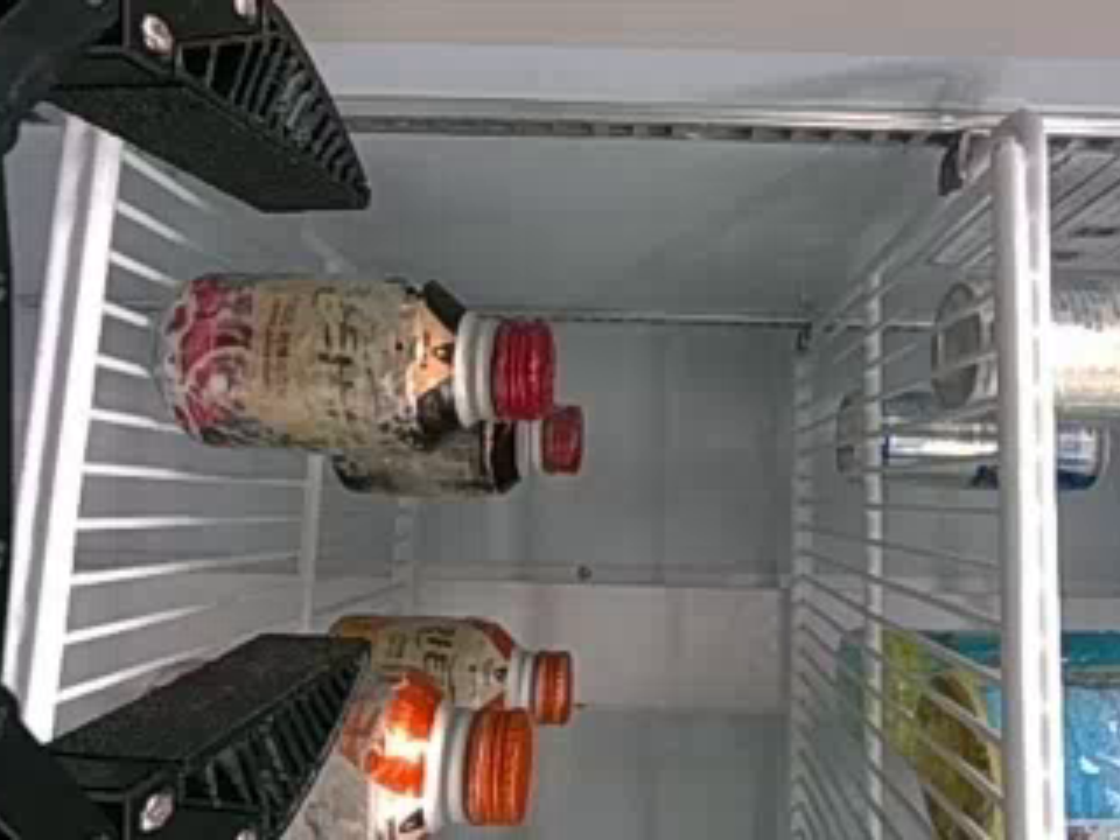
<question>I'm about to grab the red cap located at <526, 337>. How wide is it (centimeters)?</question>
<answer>2.1 centimetres</answer>
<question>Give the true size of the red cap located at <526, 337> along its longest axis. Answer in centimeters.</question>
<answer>3.3 centimetres</answer>
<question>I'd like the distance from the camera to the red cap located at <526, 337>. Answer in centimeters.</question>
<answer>26.8 centimetres</answer>
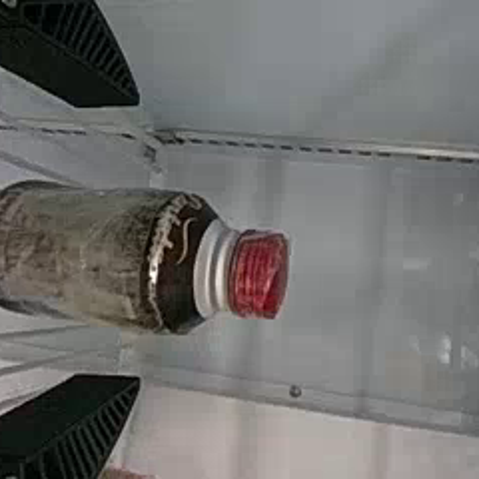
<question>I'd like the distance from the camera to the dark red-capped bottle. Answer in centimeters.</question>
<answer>16.7 centimetres</answer>
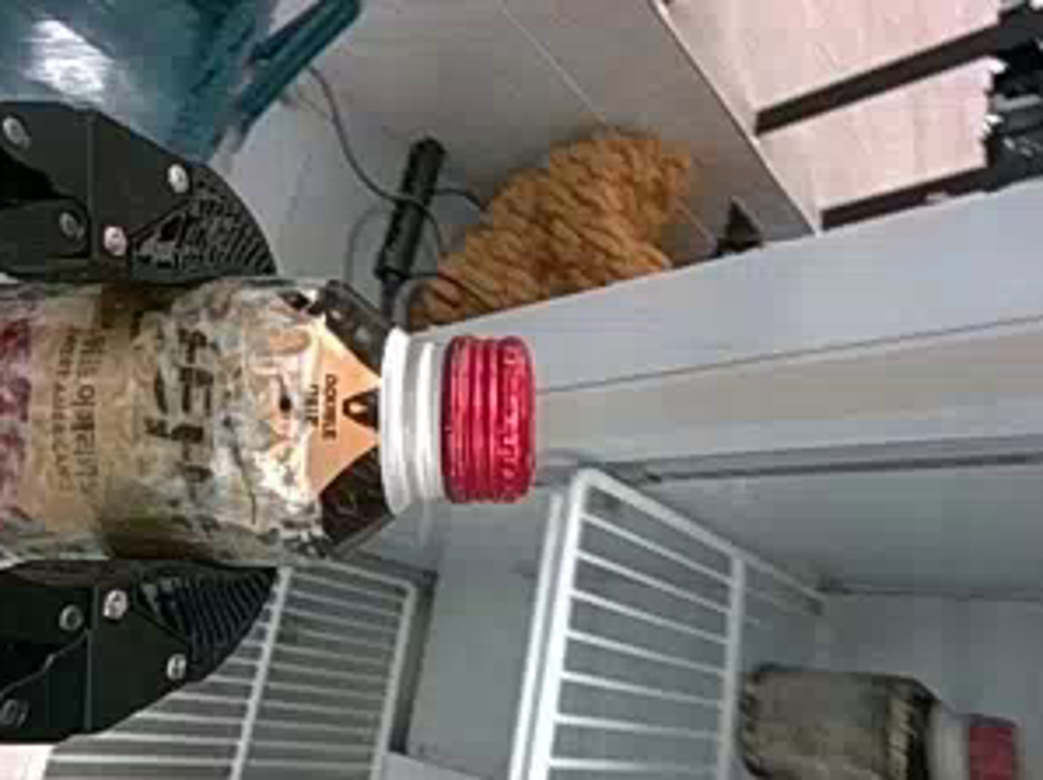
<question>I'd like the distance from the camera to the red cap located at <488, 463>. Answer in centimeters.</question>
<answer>13.4 centimetres</answer>
